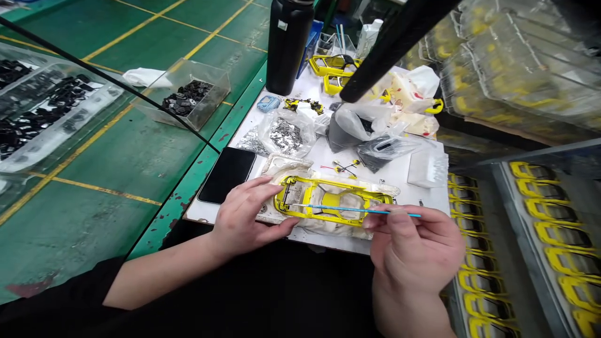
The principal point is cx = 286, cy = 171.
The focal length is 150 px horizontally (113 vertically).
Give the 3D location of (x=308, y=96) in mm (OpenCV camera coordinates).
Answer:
(69, -306, 456)

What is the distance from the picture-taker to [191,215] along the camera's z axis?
0.920 feet

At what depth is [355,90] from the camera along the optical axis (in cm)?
19.8

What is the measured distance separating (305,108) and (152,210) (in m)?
0.43

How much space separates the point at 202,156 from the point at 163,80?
290mm

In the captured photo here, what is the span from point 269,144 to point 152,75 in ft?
1.26

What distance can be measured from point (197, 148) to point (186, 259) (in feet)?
0.91

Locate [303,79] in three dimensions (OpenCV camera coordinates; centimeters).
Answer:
(5.9, -39.7, 48.8)

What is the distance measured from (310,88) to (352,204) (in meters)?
0.48

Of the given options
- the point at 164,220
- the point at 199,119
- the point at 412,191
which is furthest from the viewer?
the point at 412,191

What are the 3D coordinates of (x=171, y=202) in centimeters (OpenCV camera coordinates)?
(-22.8, 8.3, 29.5)

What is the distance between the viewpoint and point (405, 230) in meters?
0.16

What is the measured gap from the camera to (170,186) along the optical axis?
304 millimetres

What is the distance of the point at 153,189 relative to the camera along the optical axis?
11.71 inches

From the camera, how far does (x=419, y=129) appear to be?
0.44 metres

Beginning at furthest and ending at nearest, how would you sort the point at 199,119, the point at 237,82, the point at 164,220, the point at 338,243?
the point at 237,82
the point at 199,119
the point at 338,243
the point at 164,220

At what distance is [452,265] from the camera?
155 millimetres

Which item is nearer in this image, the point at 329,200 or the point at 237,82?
the point at 329,200

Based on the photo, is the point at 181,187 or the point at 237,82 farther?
the point at 237,82

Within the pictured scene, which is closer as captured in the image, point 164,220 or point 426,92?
point 164,220

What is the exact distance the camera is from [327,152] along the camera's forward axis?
38.6 cm

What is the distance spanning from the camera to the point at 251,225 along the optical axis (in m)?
0.20

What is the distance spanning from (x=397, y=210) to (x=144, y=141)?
0.49 m
